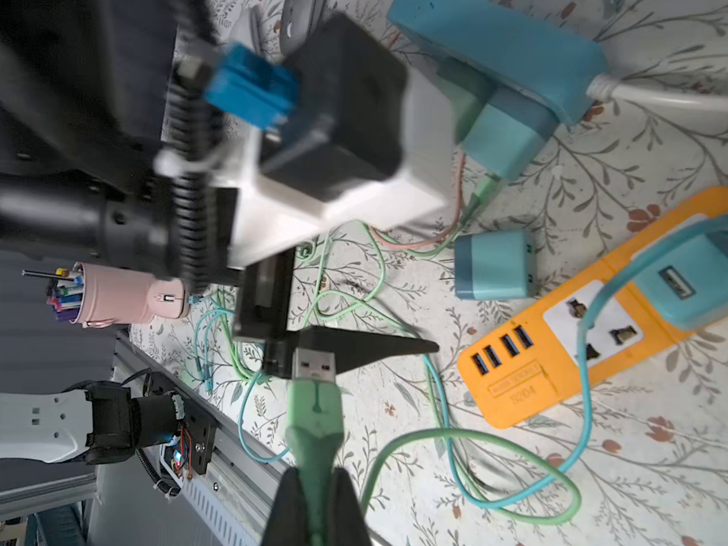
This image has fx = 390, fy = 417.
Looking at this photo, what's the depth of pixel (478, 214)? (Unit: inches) approx. 11.8in
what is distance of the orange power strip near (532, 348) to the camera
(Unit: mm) approx. 240mm
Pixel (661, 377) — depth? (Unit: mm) approx. 228mm
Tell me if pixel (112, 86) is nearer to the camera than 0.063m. nope
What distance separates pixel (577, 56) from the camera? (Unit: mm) approx. 223mm
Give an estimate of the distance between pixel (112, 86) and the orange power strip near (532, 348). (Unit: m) approx. 0.234m
